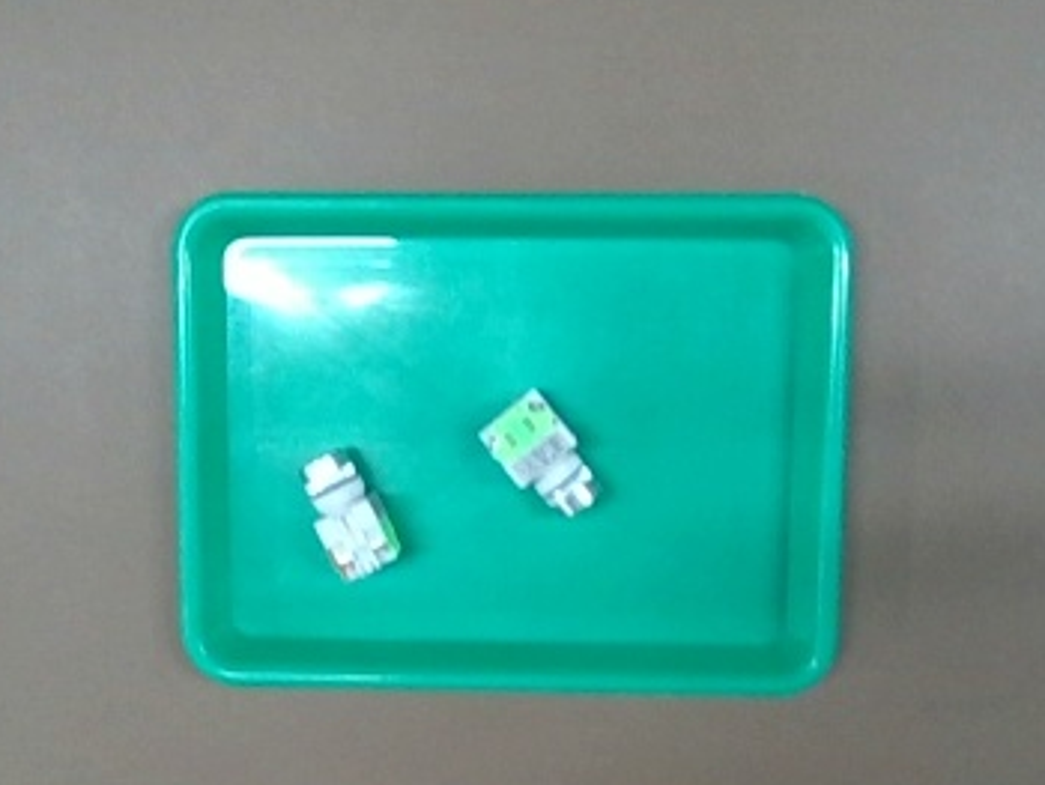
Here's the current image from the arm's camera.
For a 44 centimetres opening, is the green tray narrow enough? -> Yes
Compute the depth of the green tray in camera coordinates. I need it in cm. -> 60.4 centimetres, roughly.
